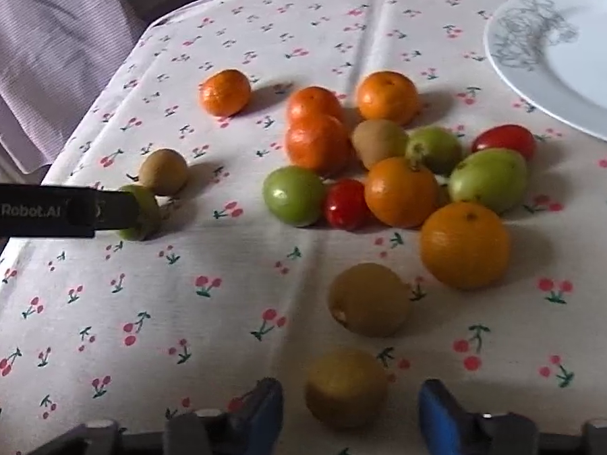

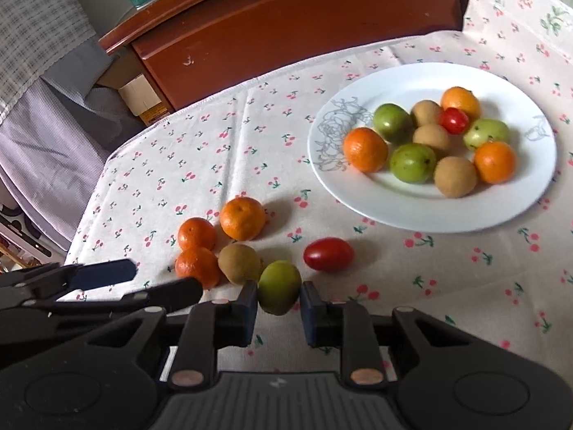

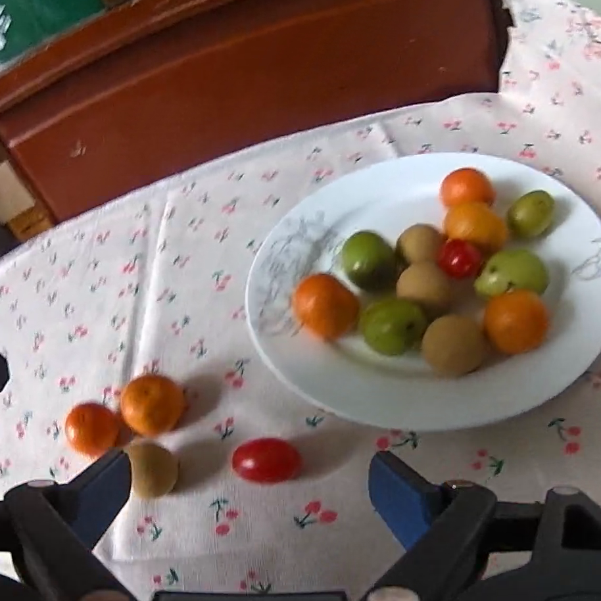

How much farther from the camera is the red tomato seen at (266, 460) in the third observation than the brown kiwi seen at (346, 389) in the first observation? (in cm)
4.7 cm

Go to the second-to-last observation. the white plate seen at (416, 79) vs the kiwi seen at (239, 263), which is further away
the white plate

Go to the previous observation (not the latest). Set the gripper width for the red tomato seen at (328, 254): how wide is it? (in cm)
approximately 2.1 cm

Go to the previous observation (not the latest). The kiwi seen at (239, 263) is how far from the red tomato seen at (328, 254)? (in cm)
approximately 5.7 cm

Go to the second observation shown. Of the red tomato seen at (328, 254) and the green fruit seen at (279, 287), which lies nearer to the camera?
the green fruit

